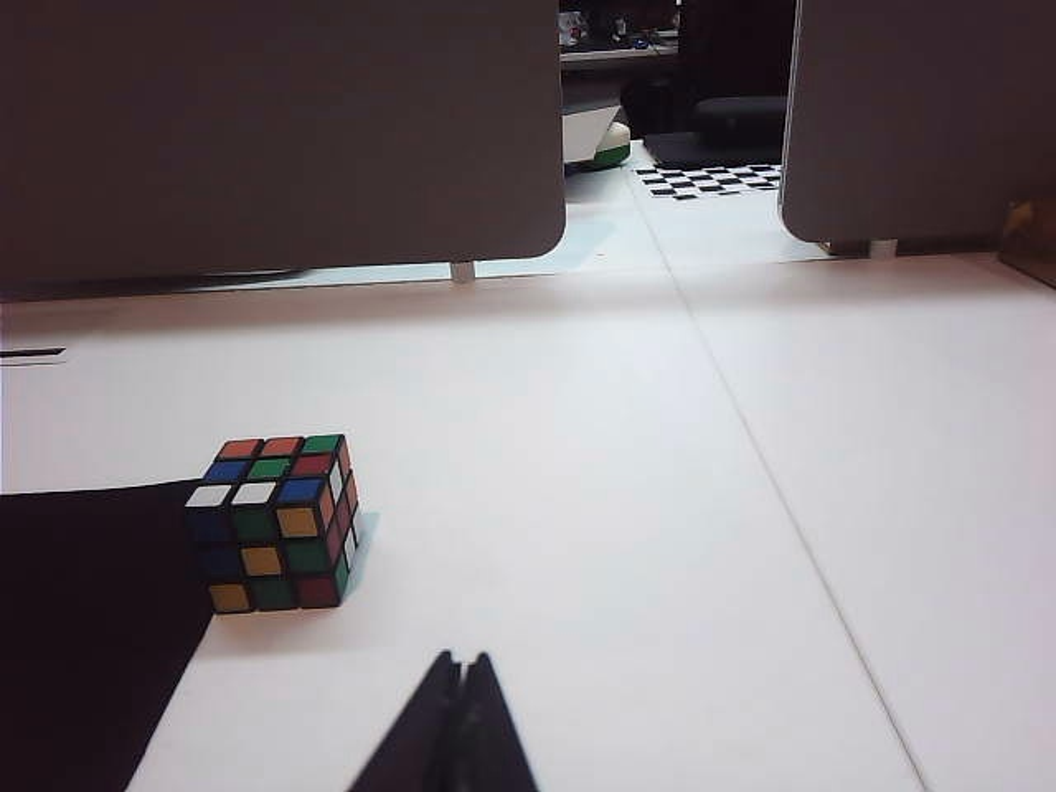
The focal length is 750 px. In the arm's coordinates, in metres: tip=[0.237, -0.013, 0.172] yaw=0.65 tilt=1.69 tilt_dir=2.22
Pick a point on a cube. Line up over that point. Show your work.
Cube: pixel (274, 525)
Going straight down, the gripper lands: below the image
Error right in the image: about -0.111 m
Error up in the image: about 0.190 m
Image right, in the arm's axes = (cos(yaw), sin(yaw)) = (cos(0.65), sin(0.65)) = (0.796, 0.605)
Image up, in the arm's axes = (-sin(yaw), cos(yaw)) = (-0.605, 0.796)
Move = error right * image right + error up * image up = -0.111 * (0.796, 0.605) + 0.190 * (-0.605, 0.796) = (-0.203, 0.084) m
Goal = tip + move = (0.237, -0.013) + (-0.203, 0.084) = (0.034, 0.071) m
Distance to move = sqrt((-0.203)^2 + 0.084^2) = 0.220 m
Lined up before the move (within 0.02 m)? 0.220 >= 0.02, so no
